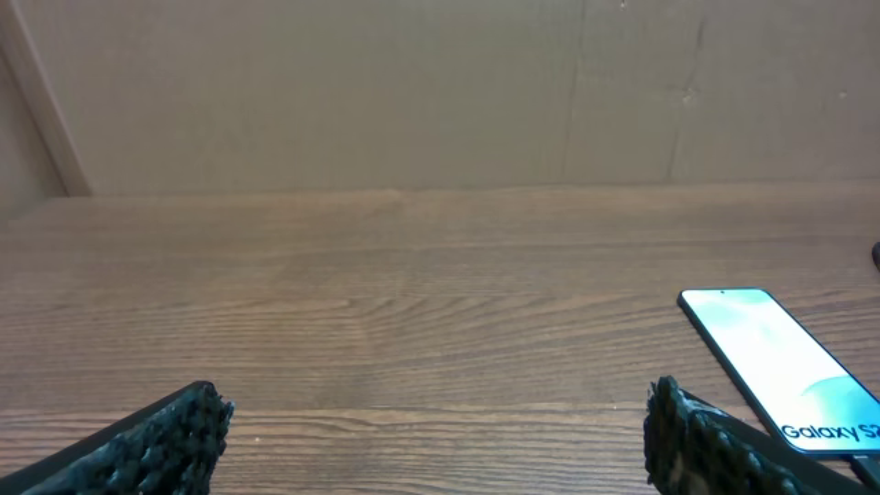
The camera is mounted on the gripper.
For a straight-on approach to the phone seen at x=817, y=407, shift the end effector 24 cm to the right and 14 cm down.
Measured along the approach axis, the fingertips are short of the phone seen at x=817, y=407 by 14 cm.
